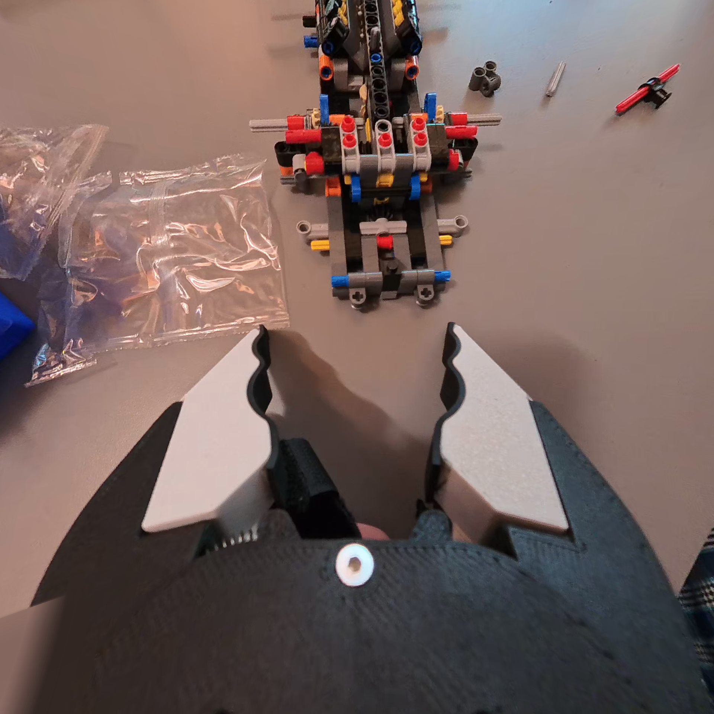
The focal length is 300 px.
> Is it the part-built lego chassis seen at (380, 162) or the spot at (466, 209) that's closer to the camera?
Between the part-built lego chassis seen at (380, 162) and the spot at (466, 209), the one more in the foreground is the part-built lego chassis seen at (380, 162).
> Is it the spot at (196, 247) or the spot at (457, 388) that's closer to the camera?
Between the spot at (196, 247) and the spot at (457, 388), the one more in the foreground is the spot at (457, 388).
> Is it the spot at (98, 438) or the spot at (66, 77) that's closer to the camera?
Between the spot at (98, 438) and the spot at (66, 77), the one more in the foreground is the spot at (98, 438).
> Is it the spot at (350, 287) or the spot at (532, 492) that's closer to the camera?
Between the spot at (350, 287) and the spot at (532, 492), the one more in the foreground is the spot at (532, 492).
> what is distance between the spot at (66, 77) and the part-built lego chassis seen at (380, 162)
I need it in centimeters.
The distance separating the spot at (66, 77) and the part-built lego chassis seen at (380, 162) is roughly 21.8 cm.
